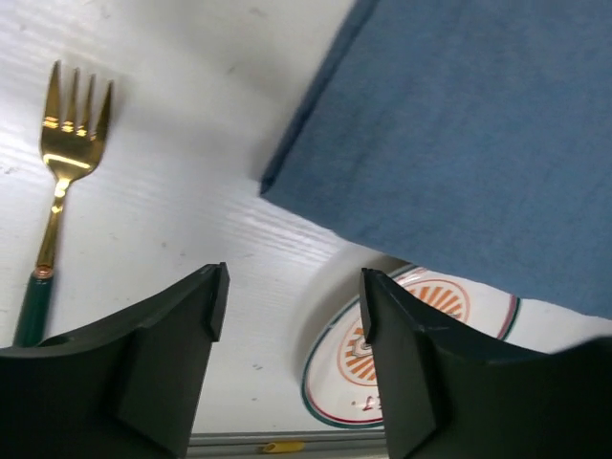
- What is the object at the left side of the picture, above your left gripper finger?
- a fork
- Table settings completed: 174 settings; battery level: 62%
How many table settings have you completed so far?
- 174 settings
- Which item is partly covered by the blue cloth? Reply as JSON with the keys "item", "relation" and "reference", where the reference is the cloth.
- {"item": "plate", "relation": "under", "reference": "blue cloth"}
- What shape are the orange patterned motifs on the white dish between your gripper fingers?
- round
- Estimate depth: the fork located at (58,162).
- 16.1cm.
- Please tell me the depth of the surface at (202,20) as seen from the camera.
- 15.3cm.
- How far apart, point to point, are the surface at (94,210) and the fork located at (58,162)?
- 2.8cm.
